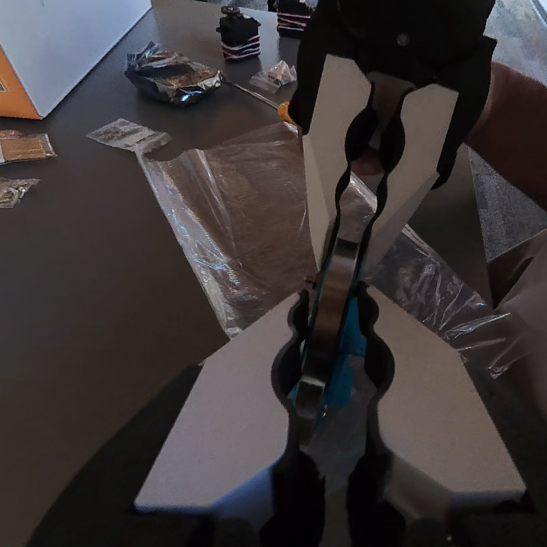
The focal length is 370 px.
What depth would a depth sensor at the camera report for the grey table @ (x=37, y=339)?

239 mm

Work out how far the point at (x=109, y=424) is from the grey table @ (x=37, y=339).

74 mm

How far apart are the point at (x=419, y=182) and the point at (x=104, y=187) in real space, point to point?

257 mm

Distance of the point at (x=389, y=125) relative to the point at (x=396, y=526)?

198 mm

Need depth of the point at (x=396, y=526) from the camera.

152 mm

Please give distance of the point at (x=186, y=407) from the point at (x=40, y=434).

158 mm

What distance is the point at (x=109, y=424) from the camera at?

200 mm

